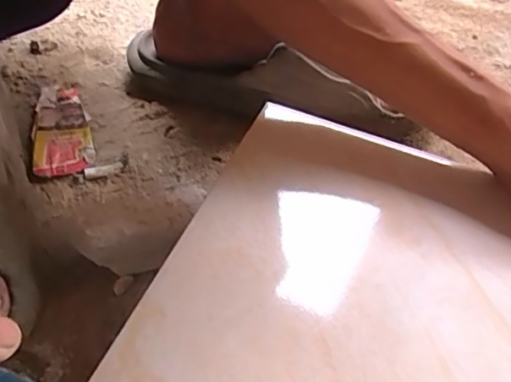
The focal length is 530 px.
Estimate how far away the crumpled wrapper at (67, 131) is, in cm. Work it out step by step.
Edge pixels: (54, 85), (54, 177)
Physical span ~ 8.8 cm
Span in pixels = 177 - 85 = 92 px
Distance = focal length * physical span / span in pixels = 530 * 8.8 / 92 = 50.7 cm
